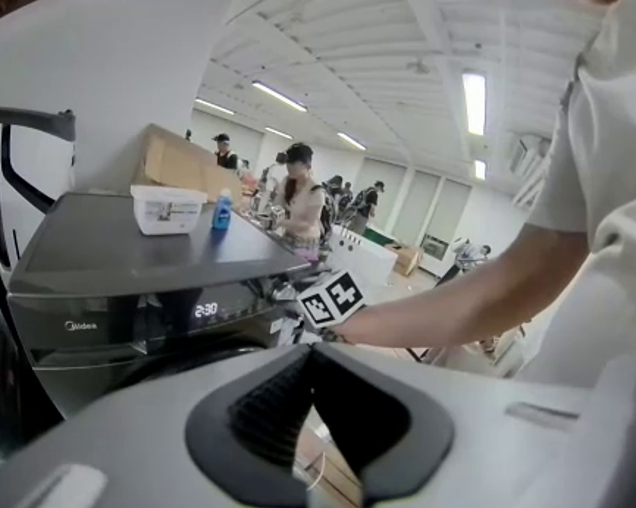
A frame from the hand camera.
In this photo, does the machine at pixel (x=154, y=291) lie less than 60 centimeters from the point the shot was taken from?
yes

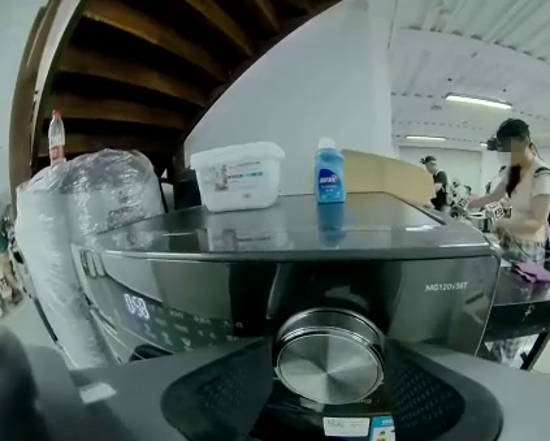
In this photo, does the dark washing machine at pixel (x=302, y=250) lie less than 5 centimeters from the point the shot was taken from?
no

